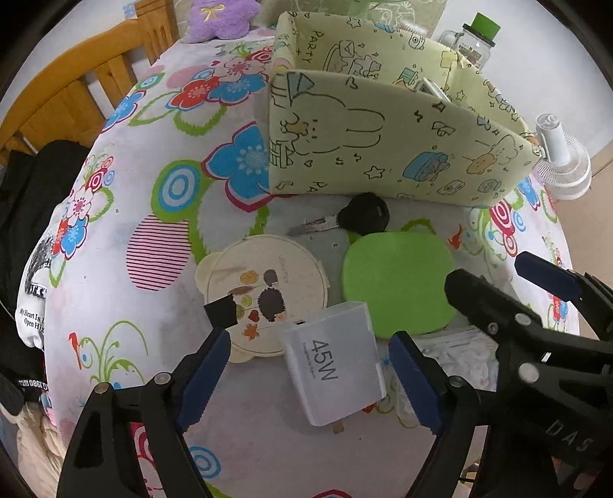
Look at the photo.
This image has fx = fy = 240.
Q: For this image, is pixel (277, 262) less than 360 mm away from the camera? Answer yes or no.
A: Yes.
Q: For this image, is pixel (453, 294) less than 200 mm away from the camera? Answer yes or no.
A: Yes.
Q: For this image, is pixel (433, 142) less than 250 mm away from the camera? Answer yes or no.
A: Yes.
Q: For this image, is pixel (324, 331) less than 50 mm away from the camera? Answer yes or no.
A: No.
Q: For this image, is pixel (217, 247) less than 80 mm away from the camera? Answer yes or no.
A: No.
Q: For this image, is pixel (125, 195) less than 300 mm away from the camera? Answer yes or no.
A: Yes.
